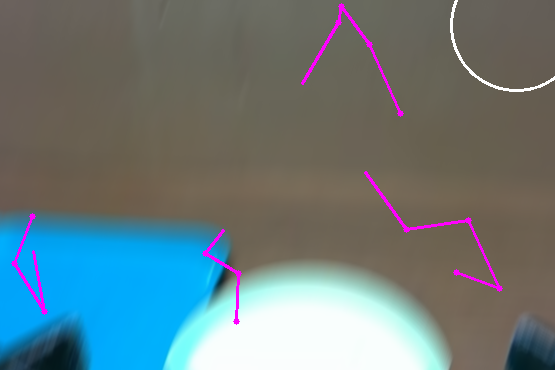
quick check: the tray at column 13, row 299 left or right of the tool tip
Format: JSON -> {"value": "left"}
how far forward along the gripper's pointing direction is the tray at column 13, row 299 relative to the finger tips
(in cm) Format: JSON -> {"value_cm": 24.7}
